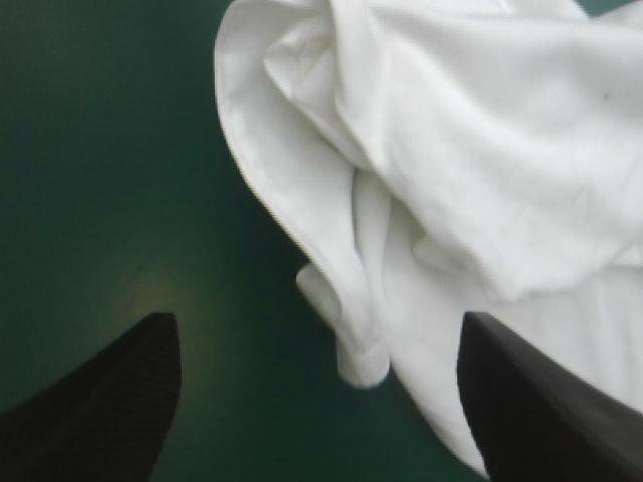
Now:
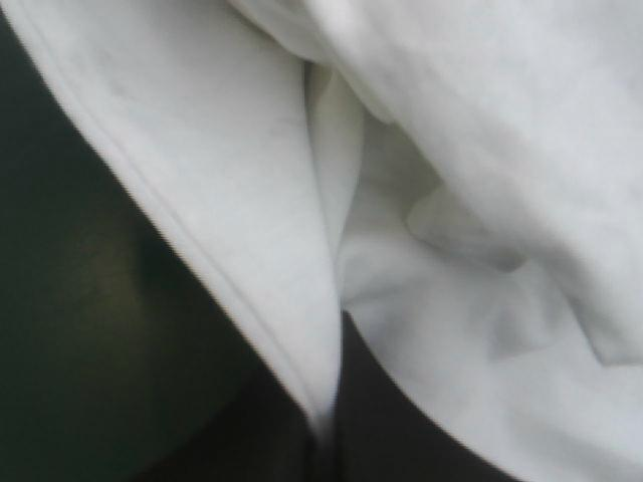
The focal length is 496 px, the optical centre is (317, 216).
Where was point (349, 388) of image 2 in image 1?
on the gripper
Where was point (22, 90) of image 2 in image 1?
[217, 170]
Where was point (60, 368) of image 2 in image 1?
[217, 321]
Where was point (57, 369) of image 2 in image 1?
[216, 322]
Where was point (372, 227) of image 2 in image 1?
[396, 250]
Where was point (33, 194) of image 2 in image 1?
[215, 224]
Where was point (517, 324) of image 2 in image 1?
[479, 311]
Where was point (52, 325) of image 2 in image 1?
[216, 297]
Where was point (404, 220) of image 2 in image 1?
[414, 247]
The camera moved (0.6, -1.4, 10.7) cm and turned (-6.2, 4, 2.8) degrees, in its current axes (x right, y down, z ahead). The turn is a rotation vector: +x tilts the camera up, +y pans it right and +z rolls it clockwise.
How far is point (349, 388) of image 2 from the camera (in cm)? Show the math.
Match in image 1: it moves with the camera, so can't triangulate
Depth by eye: about 8.3 cm
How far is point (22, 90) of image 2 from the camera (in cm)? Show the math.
Match in image 1: (217, 170)
Lens distortion: small
Without the rotation = (217, 170) rotated by (6.2, -4, -2.8) degrees = (175, 120)
Parallax in x = 175 - 22 = 153 px
Pixels from centre = 175 - 317 = -142 px
Depth = (focal length * move right - pixels from centre * move ahead) / parallax = (496 * 0.6 - (-142) * 10.7) / 153 = (297.6 - (-1519.4)) / 153 = 1817 / 153 = 11.9 cm
